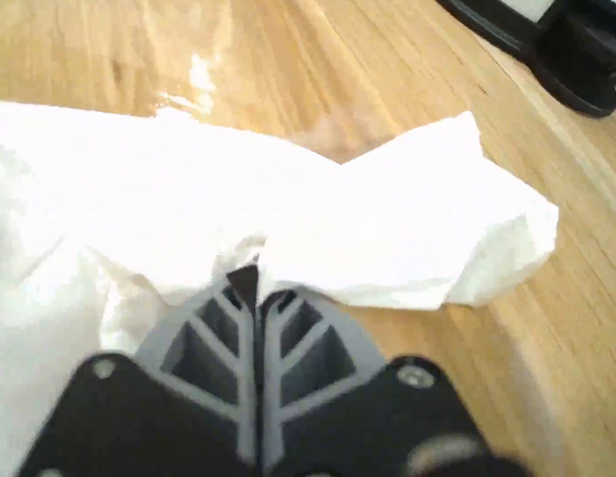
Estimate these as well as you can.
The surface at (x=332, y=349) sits 9 centimeters from the camera.
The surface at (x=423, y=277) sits 12 centimeters from the camera.
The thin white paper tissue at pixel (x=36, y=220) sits 11 centimeters from the camera.
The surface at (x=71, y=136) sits 12 centimeters from the camera.
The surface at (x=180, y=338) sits 9 centimeters from the camera.
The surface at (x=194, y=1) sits 17 centimeters from the camera.
